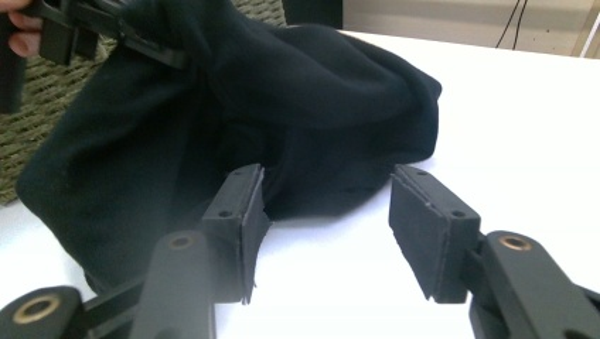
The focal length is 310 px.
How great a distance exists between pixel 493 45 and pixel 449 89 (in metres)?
1.23

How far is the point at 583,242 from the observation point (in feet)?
0.58

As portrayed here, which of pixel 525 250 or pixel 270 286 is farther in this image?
pixel 270 286

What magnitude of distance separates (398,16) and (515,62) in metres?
1.25

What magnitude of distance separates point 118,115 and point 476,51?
456 mm

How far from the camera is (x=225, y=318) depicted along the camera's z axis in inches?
6.83

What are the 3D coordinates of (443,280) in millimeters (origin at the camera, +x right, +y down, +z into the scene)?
(35, 27, 74)

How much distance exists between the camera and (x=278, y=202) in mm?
232

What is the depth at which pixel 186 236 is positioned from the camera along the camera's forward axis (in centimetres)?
7.0

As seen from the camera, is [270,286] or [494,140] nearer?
[270,286]

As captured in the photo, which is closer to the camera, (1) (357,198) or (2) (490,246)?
(2) (490,246)

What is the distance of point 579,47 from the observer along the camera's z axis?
43.71 inches

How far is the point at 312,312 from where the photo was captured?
16.9 cm

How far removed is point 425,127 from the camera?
9.42 inches

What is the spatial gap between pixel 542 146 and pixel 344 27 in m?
1.66

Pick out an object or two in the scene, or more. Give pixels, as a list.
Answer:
- cloth [283,106]

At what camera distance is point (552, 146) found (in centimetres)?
23.9

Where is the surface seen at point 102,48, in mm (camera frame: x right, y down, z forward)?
(-186, -114, 288)
